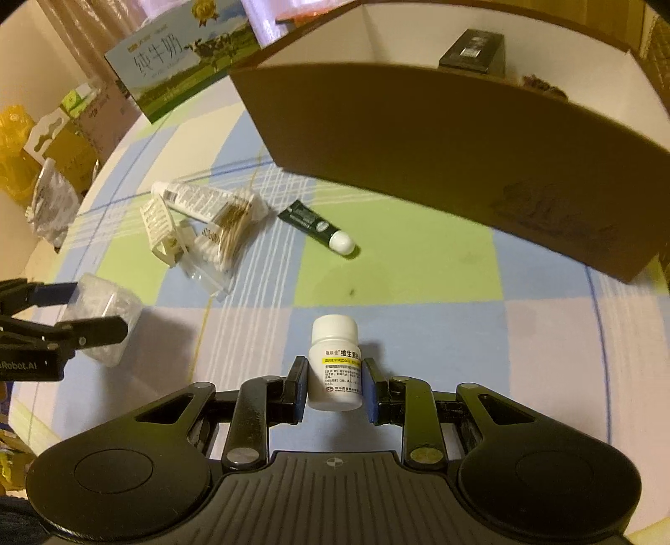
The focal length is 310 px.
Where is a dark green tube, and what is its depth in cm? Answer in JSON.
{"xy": [318, 226], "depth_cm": 23.3}
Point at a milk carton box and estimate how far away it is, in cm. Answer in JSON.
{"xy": [180, 63], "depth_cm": 42.4}
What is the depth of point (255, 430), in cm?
6.7
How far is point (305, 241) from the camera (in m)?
0.245
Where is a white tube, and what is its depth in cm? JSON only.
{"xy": [188, 196], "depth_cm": 30.0}
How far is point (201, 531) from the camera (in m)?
0.035
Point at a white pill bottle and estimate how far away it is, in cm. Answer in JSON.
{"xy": [335, 362], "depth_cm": 12.9}
